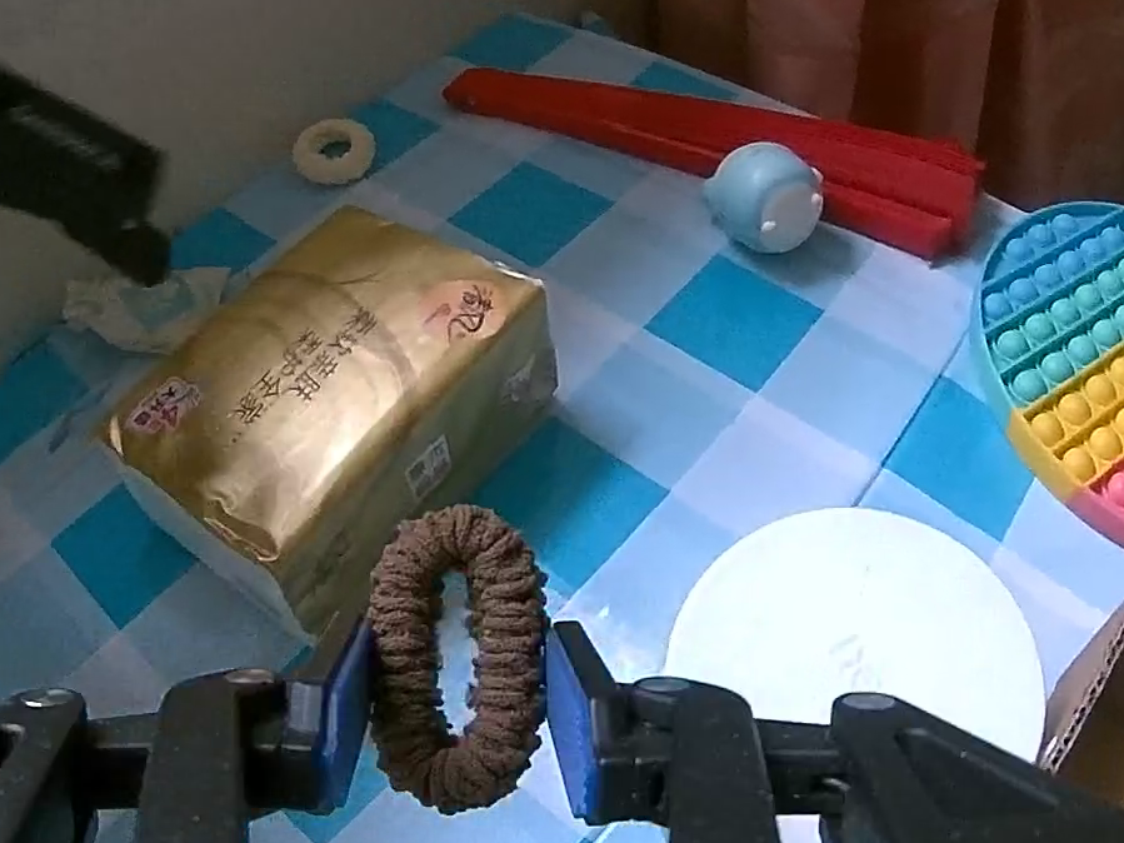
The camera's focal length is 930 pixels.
The gripper's maximum opening is 10 centimetres. Is the small blue toy too wide to go between the fingers? Reply YES or NO.
=> NO
Pretend the robot grabs the brown hair scrunchie and brings it to the small blue toy. Does the gripper carry it left or right in the frame?
=> right
Look at the small blue toy. Is the brown hair scrunchie closer to the camera than that, or farther?
=> closer
In image coordinates, must the small blue toy move up or down to reach the brown hair scrunchie?
=> down
